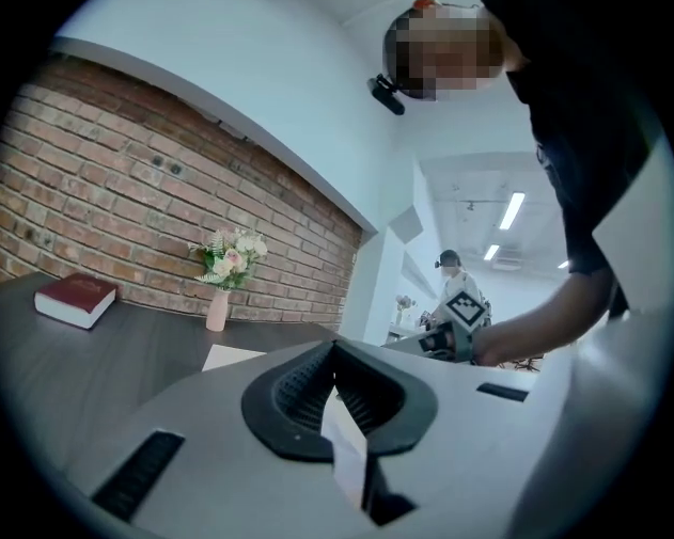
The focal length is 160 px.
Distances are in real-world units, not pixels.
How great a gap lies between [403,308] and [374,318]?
71.4 centimetres

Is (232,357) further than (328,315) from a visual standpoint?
No

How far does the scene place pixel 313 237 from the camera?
2.690ft

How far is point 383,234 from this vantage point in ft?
3.44

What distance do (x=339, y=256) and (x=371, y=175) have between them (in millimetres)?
570

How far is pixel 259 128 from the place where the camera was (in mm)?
406

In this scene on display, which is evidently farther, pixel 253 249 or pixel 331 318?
pixel 331 318

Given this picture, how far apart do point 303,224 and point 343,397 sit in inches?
29.68

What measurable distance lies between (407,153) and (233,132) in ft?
3.99

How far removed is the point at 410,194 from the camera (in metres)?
0.97

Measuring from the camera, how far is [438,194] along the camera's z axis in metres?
2.57

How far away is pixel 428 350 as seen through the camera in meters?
0.19

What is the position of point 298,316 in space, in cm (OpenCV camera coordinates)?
(-19.8, 24.3, 80.1)

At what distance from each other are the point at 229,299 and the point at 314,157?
0.66m

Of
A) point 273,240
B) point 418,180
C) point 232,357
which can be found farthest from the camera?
point 418,180

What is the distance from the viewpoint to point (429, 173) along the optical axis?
118.2cm

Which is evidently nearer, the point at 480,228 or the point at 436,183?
the point at 436,183

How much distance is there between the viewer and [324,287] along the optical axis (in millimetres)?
925

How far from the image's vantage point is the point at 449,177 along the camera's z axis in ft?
6.93

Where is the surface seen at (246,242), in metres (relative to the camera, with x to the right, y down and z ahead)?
(-0.233, -0.068, 0.378)

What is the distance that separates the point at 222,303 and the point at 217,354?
24.5 centimetres

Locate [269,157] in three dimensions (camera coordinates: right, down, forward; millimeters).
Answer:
(-283, -476, 568)

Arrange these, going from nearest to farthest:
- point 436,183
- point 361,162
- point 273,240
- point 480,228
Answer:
point 273,240 → point 361,162 → point 436,183 → point 480,228
